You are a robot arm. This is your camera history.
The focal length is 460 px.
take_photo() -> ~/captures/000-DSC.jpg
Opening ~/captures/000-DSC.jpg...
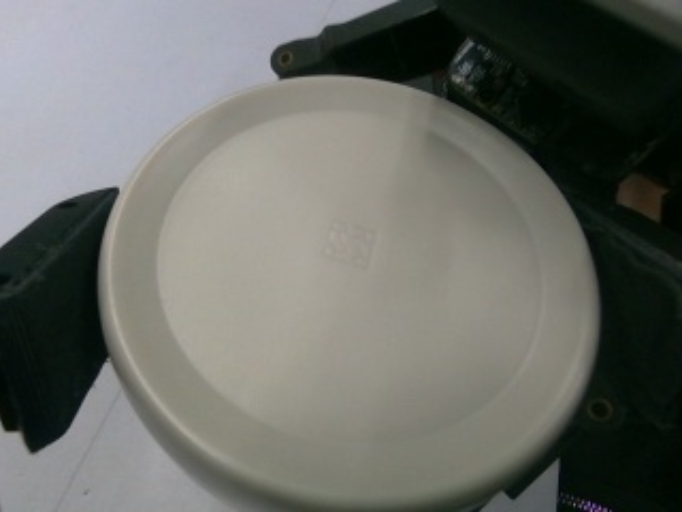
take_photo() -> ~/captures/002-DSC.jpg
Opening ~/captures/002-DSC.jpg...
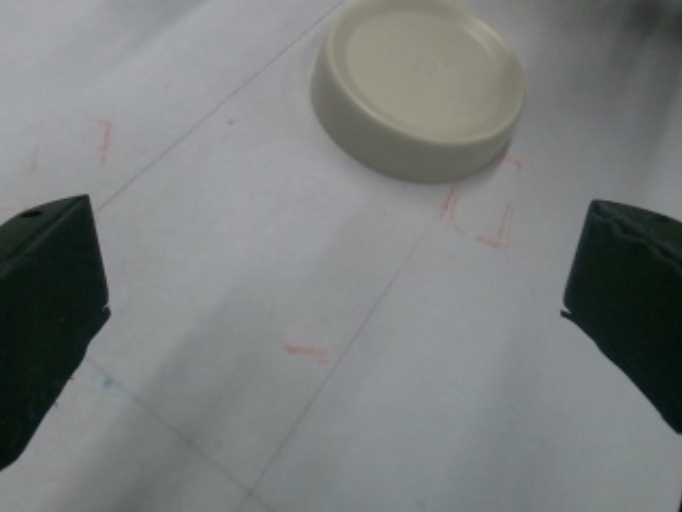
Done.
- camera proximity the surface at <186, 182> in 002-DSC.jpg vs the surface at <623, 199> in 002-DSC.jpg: The surface at <186, 182> in 002-DSC.jpg
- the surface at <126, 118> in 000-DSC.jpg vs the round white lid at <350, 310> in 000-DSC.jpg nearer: The round white lid at <350, 310> in 000-DSC.jpg
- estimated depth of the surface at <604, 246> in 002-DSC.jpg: 0.080 m
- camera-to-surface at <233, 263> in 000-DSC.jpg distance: 0.074 m
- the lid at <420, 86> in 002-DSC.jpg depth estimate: 0.171 m
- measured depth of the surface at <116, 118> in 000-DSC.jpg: 0.289 m
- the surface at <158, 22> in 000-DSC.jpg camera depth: 0.343 m
